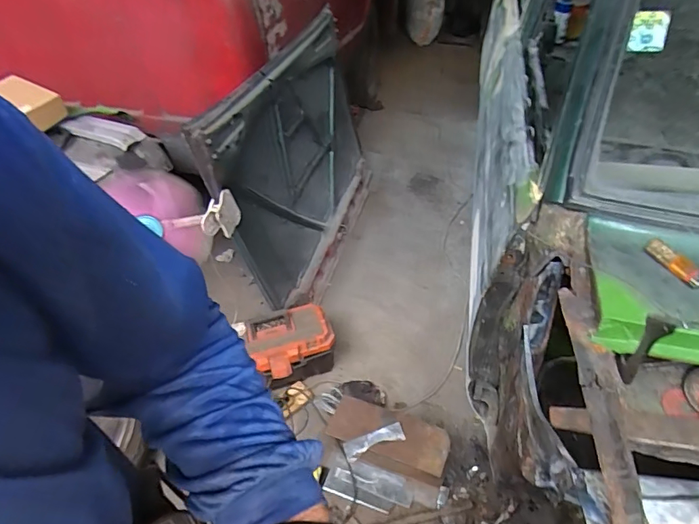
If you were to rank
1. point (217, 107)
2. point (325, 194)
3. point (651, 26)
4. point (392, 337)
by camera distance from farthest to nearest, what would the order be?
point (325, 194) > point (392, 337) > point (217, 107) > point (651, 26)

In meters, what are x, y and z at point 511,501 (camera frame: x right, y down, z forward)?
(0.469, 0.693, 1.266)

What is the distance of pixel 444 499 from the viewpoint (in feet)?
4.27

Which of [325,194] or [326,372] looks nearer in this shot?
[326,372]

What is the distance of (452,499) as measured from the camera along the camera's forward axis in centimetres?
130.4

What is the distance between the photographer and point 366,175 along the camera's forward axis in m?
2.55

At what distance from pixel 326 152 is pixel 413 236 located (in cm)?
60.3

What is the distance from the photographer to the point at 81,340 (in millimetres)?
274

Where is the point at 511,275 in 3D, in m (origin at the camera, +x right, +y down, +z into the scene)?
(0.280, 0.024, 0.754)

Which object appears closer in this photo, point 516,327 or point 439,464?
point 516,327

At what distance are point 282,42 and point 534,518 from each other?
67.11 inches

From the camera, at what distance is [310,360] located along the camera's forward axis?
61.23 inches

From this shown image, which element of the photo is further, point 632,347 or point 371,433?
point 371,433

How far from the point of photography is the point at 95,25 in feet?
4.95

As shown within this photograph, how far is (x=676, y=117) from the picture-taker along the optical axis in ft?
1.96

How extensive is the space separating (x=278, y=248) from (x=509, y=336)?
1071mm

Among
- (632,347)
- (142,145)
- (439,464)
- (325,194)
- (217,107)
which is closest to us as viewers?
(632,347)

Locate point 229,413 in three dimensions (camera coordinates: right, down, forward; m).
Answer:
(-0.089, 0.115, 0.352)

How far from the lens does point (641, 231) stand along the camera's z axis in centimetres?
57.2

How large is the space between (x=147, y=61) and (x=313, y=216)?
808 millimetres

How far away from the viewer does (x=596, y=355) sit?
0.51 meters

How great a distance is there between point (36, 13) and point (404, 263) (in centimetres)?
159.6

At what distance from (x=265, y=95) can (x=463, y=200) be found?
1.46 m
